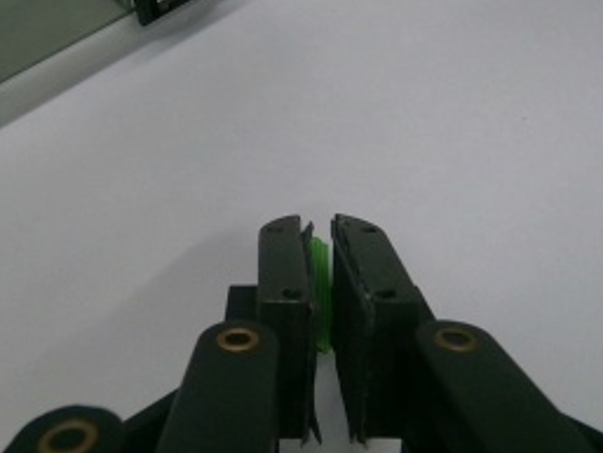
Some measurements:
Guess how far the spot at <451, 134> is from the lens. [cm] 14.3 cm.
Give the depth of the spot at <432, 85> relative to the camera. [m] 0.151 m.
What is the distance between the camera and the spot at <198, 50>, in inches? 5.8 in.
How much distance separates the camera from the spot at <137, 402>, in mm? 102 mm.
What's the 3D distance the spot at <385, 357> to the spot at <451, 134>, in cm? 8.9 cm.
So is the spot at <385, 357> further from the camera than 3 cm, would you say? Yes.
